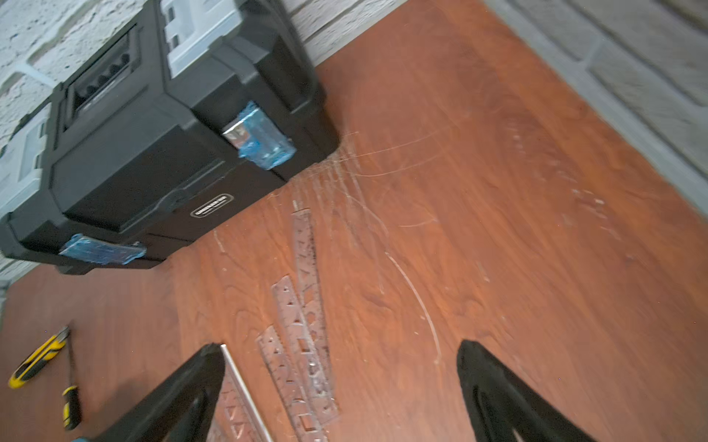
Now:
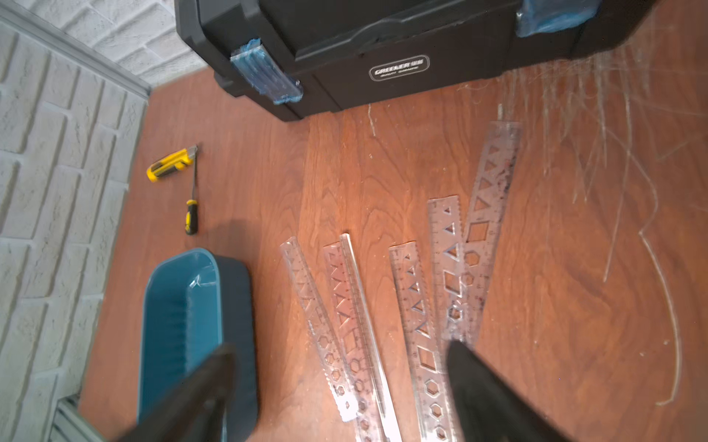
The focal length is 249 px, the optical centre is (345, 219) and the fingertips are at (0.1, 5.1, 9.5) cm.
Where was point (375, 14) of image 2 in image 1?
[165, 189]
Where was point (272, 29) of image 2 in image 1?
[86, 225]
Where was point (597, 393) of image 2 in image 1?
[407, 377]
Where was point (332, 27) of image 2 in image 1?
[137, 205]
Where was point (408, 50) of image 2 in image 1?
[207, 196]
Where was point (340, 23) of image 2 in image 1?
[141, 201]
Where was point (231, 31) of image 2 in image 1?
[51, 236]
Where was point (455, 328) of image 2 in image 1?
[316, 382]
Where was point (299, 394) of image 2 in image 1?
out of view
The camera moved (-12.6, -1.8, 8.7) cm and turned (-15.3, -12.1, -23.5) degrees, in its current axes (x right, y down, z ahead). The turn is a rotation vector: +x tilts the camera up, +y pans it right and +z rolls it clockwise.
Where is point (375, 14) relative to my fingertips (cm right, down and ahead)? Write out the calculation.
Match in image 1: (165, 189)
Lens distortion: small
Corrected for the turn = (165, 189) rotated by (15.3, 12.1, 23.5) degrees = (259, 67)
Parallax in x = 259 - 375 = -116 px
Pixels from centre = 259 - 345 = -86 px
Depth = (focal length · move right - pixels from centre · move ahead) / parallax = (249 · (-12.6) - (-86) · 8.7) / (-116) = (-3137.4 - (-748.2)) / (-116) = -2389.2 / (-116) = 20.6 cm
Right of the camera ≈ 2.5 cm
Down from the camera ≈ -15.8 cm
From the fingertips = (right, down, depth) - fingertips = (2.5, -15.8, 20.6) - (0.1, 5.1, 9.5) = (2.4, -20.9, 11.1) cm
Between the fingers? no
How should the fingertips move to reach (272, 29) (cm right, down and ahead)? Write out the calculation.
Match in image 1: (86, 225)
Lens distortion: small
Corrected for the turn = (86, 225) rotated by (15.3, 12.1, 23.5) degrees = (190, 78)
Parallax in x = 190 - 272 = -82 px
Pixels from centre = 190 - 345 = -155 px
Depth = (focal length · move right - pixels from centre · move ahead) / parallax = (249 · (-12.6) - (-155) · 8.7) / (-82) = (-3137.4 - (-1348.5)) / (-82) = -1788.9 / (-82) = 21.8 cm
Right of the camera ≈ -6.4 cm
Down from the camera ≈ -15.5 cm
From the fingertips = (right, down, depth) - fingertips = (-6.4, -15.5, 21.8) - (0.1, 5.1, 9.5) = (-6.5, -20.6, 12.3) cm
Between the fingers? no
